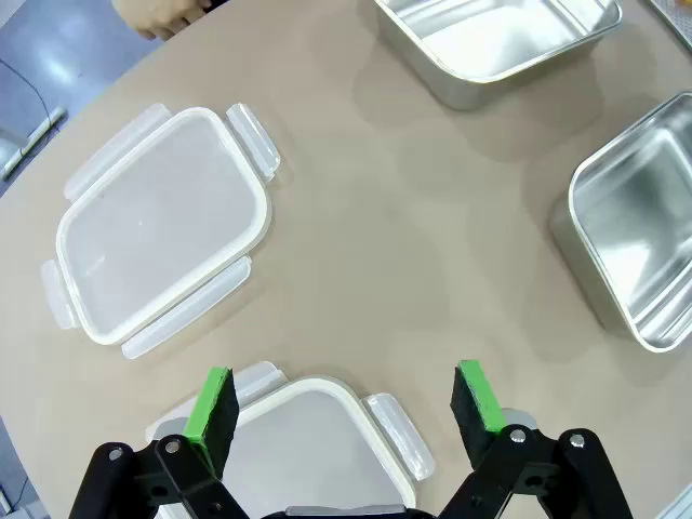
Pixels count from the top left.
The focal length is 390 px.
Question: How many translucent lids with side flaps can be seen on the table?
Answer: There are two translucent lids.

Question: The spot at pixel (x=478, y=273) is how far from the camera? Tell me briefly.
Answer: Close to 24.6 cm.

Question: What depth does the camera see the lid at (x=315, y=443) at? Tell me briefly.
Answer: That's 24.2 cm.

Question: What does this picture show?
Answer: A black gripper with green-tipped fingers is above a beige table holding clear plastic lids with side flaps and shiny metal containers.

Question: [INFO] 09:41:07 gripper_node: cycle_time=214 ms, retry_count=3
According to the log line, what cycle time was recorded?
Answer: The recorded cycle time was 214 ms.

